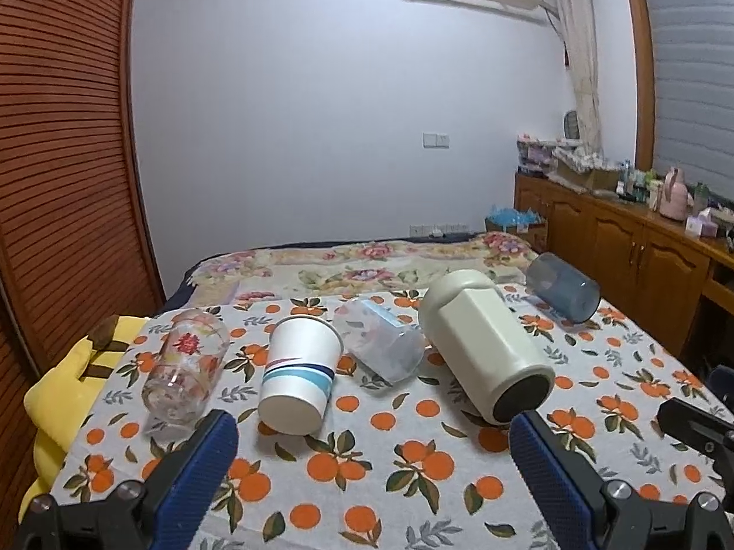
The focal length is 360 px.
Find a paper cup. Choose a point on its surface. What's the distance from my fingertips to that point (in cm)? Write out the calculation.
Where the fingertips would meet: pixel (374, 407), depth ≈ 13.1 cm
Paper cup: pixel (305, 349), depth ≈ 28.3 cm
Ahead = object depth - fingertip depth = 28.3 - 13.1 = 15.2 cm
Right of the fingertips ≈ -5.6 cm
Down from the fingertips ≈ -0.7 cm
Total distance = sqrt(ahead^2 + right^2 + down^2) = sqrt(15.2^2 + (-5.6)^2 + (-0.7)^2) = 16.2 cm
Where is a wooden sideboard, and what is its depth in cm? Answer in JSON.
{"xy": [652, 272], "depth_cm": 119.5}
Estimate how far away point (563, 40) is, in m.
1.704
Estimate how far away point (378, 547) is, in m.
0.189
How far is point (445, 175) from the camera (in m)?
2.152
